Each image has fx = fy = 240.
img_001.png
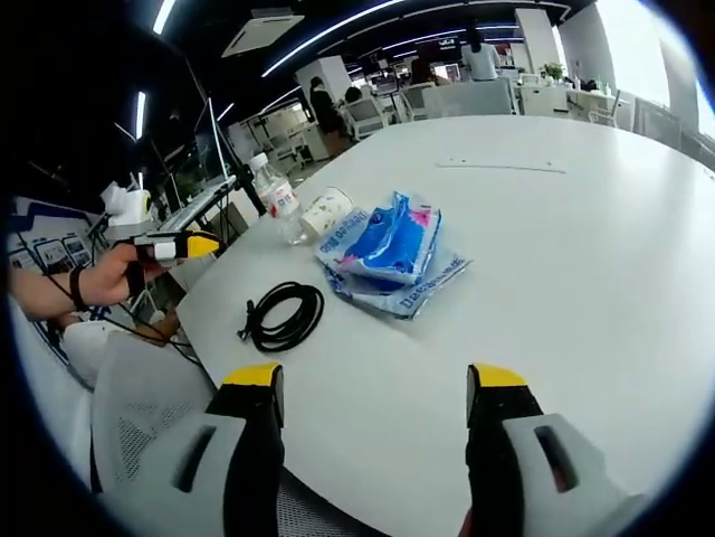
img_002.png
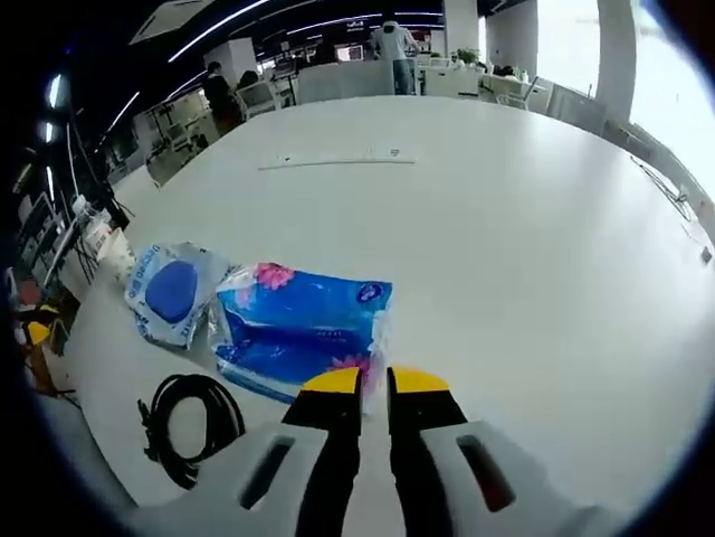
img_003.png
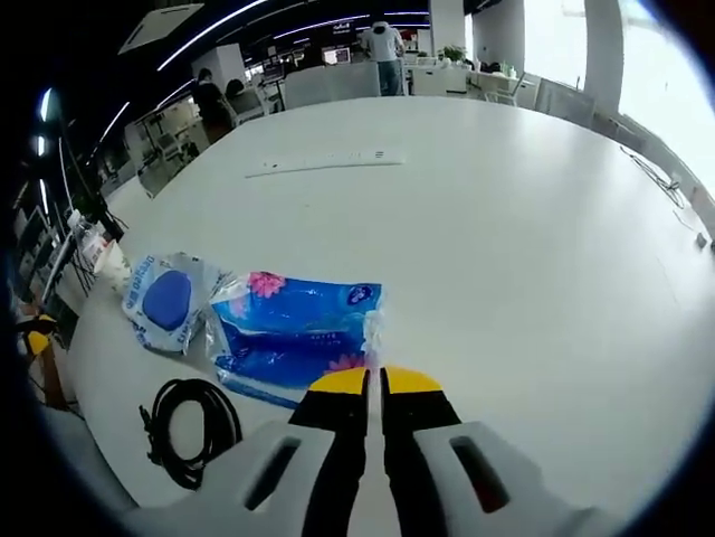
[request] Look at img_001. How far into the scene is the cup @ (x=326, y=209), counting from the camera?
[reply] Along the camera's viewing axis, the cup @ (x=326, y=209) is 372 millimetres out.
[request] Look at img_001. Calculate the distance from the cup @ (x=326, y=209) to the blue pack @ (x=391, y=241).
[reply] The estimated distance from the blue pack @ (x=391, y=241) to the cup @ (x=326, y=209) is 153 millimetres.
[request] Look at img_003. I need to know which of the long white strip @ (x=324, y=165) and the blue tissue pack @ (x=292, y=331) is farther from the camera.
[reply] Looking at the long white strip @ (x=324, y=165) and the blue tissue pack @ (x=292, y=331), the one further back is the long white strip.
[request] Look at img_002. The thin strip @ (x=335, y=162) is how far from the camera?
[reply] Along the camera's viewing axis, the thin strip @ (x=335, y=162) is 365 millimetres out.
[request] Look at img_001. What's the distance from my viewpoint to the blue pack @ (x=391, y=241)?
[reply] The distance between the lens and the blue pack @ (x=391, y=241) is 267 millimetres.
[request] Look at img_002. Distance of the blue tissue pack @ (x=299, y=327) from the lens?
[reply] The image puts the blue tissue pack @ (x=299, y=327) at a depth of 150 millimetres.
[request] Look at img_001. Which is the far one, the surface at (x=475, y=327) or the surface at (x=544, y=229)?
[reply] Checking the surface at (x=475, y=327) against the surface at (x=544, y=229), the farther from the camera turns out to be the surface at (x=544, y=229).
